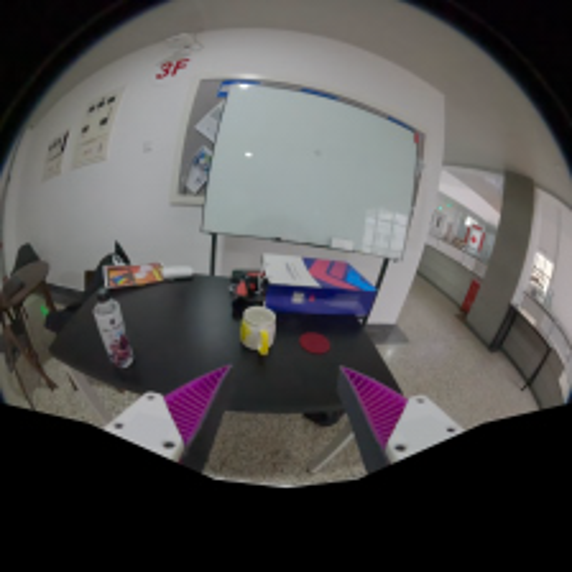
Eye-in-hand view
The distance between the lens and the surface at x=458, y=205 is 344.6cm.
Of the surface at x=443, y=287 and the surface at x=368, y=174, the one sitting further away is the surface at x=443, y=287.
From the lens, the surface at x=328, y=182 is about 108.8cm away.
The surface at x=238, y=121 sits 91.5cm from the camera.
